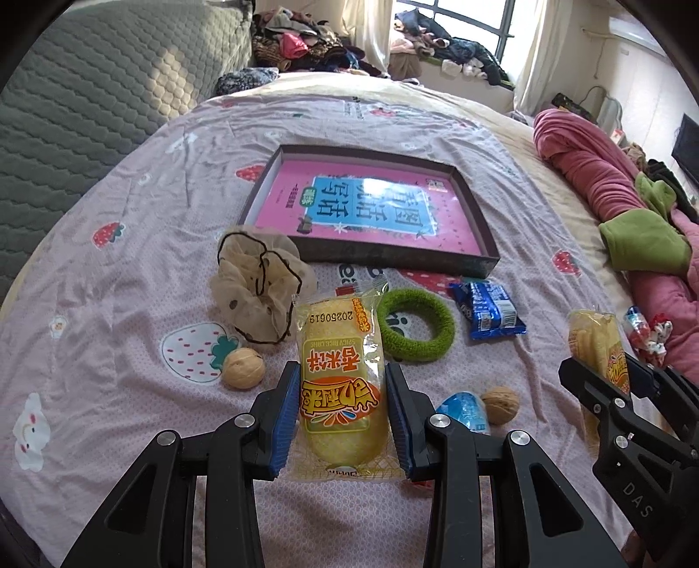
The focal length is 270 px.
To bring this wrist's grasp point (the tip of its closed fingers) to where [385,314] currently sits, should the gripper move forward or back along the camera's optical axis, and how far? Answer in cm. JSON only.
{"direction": "forward", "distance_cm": 10.3}

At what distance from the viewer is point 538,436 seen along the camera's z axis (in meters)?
0.178

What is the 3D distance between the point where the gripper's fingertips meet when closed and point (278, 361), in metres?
0.101

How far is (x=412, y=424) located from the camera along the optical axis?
7.9 centimetres

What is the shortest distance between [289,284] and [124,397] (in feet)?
0.610

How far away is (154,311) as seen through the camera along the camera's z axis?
21.9 centimetres

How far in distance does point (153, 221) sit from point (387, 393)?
1.230ft

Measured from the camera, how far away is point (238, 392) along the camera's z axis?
0.632 feet

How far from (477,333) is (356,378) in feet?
0.558

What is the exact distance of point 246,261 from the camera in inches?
8.85

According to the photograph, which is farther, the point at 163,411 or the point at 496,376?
the point at 496,376

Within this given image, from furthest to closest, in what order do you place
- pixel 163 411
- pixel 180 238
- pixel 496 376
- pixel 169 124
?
pixel 169 124
pixel 180 238
pixel 496 376
pixel 163 411

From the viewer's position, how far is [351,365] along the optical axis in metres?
0.114

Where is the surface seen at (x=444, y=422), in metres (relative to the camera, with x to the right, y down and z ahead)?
(0.032, 0.040, 0.077)

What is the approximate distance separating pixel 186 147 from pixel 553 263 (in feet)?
2.352

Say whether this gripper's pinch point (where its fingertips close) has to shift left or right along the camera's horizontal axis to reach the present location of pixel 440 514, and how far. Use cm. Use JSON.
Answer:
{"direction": "right", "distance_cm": 2.2}

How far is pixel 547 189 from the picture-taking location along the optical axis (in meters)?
0.514

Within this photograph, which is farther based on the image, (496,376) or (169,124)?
(169,124)

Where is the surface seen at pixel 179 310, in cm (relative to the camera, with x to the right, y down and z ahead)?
(-16.1, 1.1, 22.6)

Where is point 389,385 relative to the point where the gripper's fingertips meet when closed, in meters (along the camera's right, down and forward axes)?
(0.018, 0.000, -0.025)

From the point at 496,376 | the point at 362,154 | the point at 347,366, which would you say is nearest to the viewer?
the point at 347,366

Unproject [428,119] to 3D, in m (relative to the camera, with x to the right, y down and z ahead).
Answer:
(0.241, -0.523, 0.632)

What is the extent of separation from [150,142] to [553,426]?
87.4 cm

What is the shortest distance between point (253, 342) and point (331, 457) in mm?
135

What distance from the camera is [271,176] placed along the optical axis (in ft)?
1.187

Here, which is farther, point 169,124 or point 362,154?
point 169,124

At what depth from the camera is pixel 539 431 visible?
0.182 m
